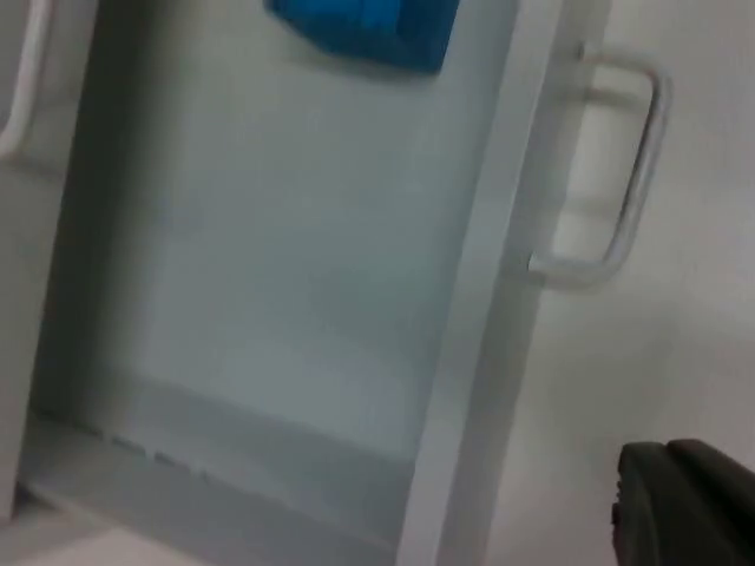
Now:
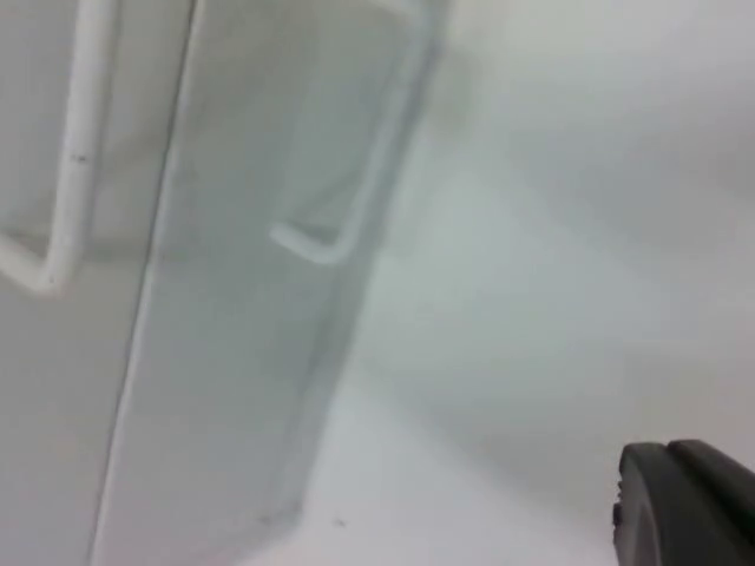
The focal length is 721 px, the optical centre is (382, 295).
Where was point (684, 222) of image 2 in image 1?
[451, 177]
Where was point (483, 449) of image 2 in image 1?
[345, 385]
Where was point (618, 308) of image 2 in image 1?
[421, 248]
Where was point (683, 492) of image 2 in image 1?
on the gripper
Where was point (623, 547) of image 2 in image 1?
on the gripper
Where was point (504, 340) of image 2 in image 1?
[350, 294]
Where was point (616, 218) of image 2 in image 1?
[410, 185]
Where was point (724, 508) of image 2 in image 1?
on the gripper
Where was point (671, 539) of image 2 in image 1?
on the gripper
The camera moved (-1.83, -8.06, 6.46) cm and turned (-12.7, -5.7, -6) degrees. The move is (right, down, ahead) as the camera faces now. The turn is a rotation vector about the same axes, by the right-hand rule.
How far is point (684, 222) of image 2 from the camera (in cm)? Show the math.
Same point in image 1: (451, 177)
Lens distortion: small
Without the rotation = (451, 177) rotated by (12.7, 5.7, 6) degrees = (553, 13)
Shift in y = 13 - 222 = -209 px
Pixels from centre = 13 - 295 = -282 px
Depth = (focal length * move down - pixels from centre * move ahead) / shift = (721 * (-8.06) - (-282) * 6.46) / (-209) = (-5811.26 - (-1821.72)) / (-209) = -3989.54 / (-209) = 19.1 cm
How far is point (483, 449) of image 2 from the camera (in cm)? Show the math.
Same point in image 1: (345, 385)
Lens distortion: small
Without the rotation = (345, 385) rotated by (12.7, 5.7, 6) degrees = (416, 224)
Shift in y = 224 - 449 = -225 px
Pixels from centre = 224 - 295 = -71 px
Depth = (focal length * move down - pixels from centre * move ahead) / shift = (721 * (-8.06) - (-71) * 6.46) / (-225) = (-5811.26 - (-458.66)) / (-225) = -5352.6 / (-225) = 23.8 cm
